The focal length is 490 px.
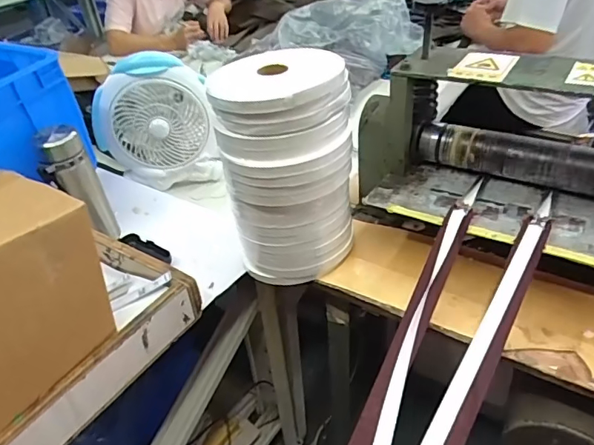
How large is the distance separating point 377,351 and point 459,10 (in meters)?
1.275

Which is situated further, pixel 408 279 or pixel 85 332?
pixel 408 279

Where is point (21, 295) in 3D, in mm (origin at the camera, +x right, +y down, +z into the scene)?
(-265, 70, 465)

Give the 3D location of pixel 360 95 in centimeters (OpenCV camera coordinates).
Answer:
(17.6, -35.5, 136.0)

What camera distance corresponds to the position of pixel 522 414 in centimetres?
63.6

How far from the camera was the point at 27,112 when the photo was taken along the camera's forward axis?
0.713 metres

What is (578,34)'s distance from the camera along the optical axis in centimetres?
144.1

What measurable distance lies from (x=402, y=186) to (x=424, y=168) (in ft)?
0.193

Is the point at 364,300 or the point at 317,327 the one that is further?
the point at 317,327

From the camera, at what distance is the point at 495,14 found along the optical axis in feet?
5.521

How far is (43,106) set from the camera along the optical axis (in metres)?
0.737

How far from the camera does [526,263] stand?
1.772 ft

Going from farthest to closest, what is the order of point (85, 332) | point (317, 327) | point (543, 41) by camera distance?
point (317, 327), point (543, 41), point (85, 332)

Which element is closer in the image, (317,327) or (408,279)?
(408,279)

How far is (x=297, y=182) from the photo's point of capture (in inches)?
22.57

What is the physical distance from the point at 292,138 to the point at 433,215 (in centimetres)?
21.9

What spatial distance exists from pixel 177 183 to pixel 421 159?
1.786 ft

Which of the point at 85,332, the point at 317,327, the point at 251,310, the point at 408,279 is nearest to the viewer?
the point at 85,332

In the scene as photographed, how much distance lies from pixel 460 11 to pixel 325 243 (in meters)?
1.517

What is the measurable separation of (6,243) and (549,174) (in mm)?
624

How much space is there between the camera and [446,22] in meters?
1.701

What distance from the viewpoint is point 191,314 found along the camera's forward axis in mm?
637

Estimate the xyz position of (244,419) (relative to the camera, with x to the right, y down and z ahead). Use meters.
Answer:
(-0.121, 0.454, 1.119)
